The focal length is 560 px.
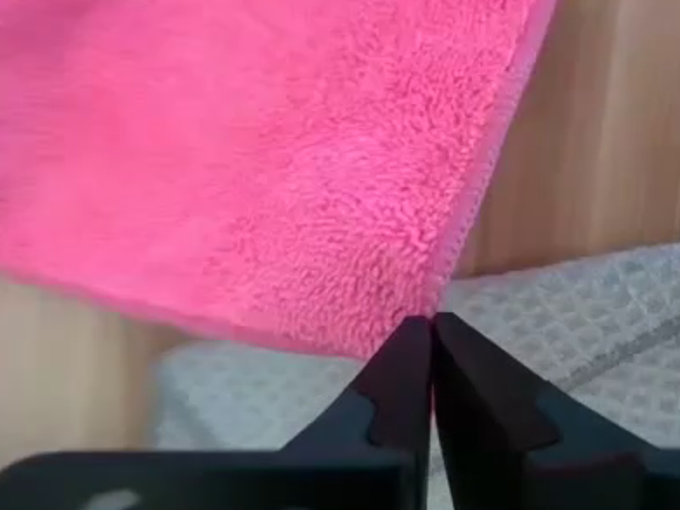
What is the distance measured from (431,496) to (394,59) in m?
0.142

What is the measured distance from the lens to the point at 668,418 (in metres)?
0.167

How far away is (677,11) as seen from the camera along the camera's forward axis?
164 mm

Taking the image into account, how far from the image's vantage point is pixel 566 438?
59mm

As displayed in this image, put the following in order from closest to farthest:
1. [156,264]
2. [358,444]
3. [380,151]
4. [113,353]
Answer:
[358,444] < [380,151] < [156,264] < [113,353]

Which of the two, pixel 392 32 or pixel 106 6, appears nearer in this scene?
pixel 392 32

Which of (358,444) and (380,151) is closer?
(358,444)

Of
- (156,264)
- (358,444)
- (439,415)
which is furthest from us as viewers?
(156,264)

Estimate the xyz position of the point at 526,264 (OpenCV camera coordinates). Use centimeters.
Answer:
(6.1, 0.3, 18.0)

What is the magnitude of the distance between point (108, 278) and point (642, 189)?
18.5cm

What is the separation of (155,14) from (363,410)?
7.12 inches

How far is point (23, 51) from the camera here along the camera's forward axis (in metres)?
0.211

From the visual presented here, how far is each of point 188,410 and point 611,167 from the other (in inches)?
6.46

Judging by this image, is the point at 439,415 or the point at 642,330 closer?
the point at 439,415

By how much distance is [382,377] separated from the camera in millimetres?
77

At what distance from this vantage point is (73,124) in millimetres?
212

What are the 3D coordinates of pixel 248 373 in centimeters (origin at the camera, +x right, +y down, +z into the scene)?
(-3.1, 4.1, 19.9)

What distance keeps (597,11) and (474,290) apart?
3.81 inches

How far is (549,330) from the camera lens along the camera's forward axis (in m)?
0.174

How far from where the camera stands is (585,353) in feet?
0.564

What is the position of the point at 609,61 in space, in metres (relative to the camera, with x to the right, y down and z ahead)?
(0.085, -0.061, 0.170)

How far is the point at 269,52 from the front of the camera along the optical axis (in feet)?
0.620

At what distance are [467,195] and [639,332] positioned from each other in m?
0.072
